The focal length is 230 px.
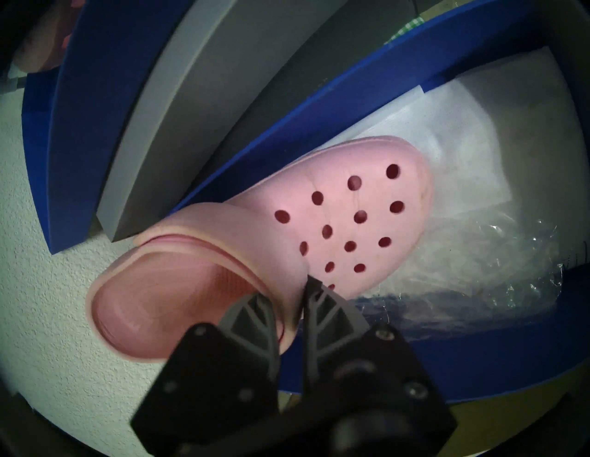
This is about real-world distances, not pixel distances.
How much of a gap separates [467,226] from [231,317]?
0.492 ft

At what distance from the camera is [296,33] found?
82mm

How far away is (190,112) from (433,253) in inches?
6.62

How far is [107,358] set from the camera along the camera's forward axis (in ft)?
0.53

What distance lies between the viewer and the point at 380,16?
0.10m

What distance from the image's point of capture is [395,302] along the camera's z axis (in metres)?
0.17

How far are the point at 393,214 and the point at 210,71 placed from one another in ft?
0.39

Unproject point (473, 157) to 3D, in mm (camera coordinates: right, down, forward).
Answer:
(110, -43, 122)

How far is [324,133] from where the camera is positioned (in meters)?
0.13

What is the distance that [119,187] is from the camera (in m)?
0.12

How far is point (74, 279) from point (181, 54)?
0.21 meters

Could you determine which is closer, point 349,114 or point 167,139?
point 167,139

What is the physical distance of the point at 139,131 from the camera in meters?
0.09

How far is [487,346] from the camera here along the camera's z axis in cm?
10.9

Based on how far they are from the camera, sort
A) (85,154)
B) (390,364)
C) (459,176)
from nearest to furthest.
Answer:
(390,364), (85,154), (459,176)

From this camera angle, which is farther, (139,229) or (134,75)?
(139,229)

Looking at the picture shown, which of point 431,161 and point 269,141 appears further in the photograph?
point 431,161

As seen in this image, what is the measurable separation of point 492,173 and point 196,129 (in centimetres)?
17.0

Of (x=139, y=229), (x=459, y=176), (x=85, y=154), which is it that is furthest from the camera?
(x=139, y=229)

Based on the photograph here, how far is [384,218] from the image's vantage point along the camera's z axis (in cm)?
13.4

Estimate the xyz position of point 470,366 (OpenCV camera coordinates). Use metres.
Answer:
(0.099, 0.078, 0.104)

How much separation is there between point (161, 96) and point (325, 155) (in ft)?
0.28

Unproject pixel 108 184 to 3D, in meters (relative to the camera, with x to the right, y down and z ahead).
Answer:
(-0.116, -0.027, 0.125)
